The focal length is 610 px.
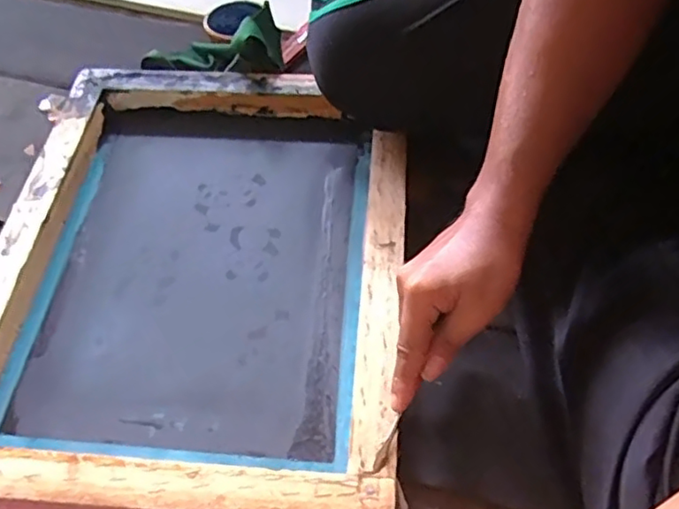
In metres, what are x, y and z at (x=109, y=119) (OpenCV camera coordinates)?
(-0.258, -0.151, 0.684)

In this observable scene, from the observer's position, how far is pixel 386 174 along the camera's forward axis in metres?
0.601

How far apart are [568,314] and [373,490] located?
215 mm

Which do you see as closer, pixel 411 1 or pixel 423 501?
pixel 423 501

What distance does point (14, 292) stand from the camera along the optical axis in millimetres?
532

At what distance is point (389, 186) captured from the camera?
1.944ft

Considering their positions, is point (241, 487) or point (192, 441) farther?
point (192, 441)

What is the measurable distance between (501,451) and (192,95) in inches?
19.01

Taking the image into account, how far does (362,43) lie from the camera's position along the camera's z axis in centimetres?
56.8

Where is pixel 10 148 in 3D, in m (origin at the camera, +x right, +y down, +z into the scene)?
(-0.361, -0.115, 0.666)

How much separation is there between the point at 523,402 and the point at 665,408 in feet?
0.442

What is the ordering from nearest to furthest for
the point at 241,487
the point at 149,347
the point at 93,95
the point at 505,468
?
the point at 241,487 < the point at 505,468 < the point at 149,347 < the point at 93,95

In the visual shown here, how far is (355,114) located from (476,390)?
0.317m

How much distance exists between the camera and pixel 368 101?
0.637 metres

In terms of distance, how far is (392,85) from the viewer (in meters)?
0.620

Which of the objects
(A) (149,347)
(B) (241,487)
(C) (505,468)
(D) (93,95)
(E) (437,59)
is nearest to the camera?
(B) (241,487)

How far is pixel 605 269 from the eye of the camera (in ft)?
1.628

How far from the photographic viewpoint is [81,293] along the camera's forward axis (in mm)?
555

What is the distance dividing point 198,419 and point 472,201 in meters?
0.282

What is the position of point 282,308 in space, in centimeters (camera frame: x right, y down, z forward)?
(-5.2, 5.0, 55.6)

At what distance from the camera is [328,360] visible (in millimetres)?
525

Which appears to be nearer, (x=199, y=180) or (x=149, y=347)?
(x=149, y=347)

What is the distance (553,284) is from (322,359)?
0.672ft
